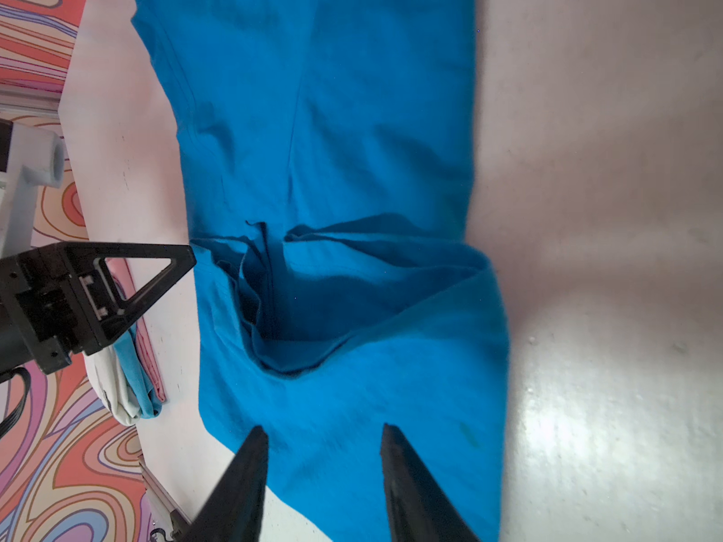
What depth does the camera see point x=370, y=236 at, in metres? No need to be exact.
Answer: Roughly 0.13 metres from the viewpoint.
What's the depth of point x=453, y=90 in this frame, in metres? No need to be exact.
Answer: That's 0.11 metres.
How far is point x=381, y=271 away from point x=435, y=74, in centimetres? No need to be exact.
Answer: That's roughly 7 centimetres.
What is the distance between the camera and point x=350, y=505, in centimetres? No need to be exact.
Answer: About 19 centimetres from the camera.
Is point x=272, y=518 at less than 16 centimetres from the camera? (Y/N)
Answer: N
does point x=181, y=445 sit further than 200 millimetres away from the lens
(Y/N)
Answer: Y
